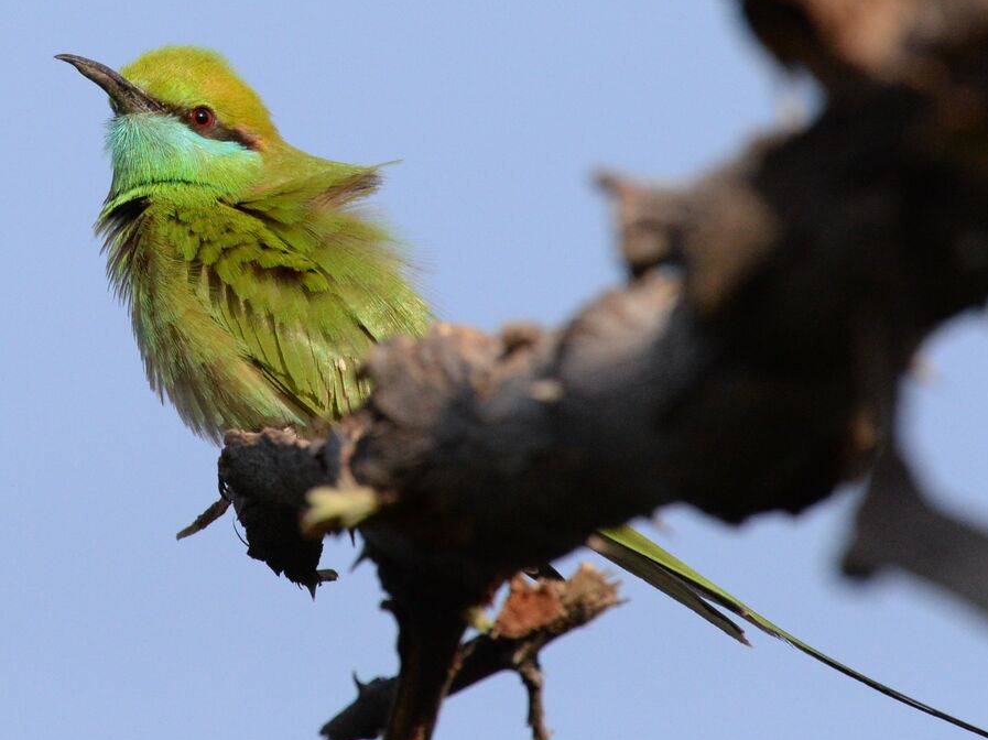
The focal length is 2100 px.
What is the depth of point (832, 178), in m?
0.27
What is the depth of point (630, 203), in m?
0.28
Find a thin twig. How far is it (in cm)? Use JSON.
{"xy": [539, 725], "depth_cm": 37.4}
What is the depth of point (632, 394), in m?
0.29
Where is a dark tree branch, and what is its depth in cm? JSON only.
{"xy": [490, 648], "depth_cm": 36.8}
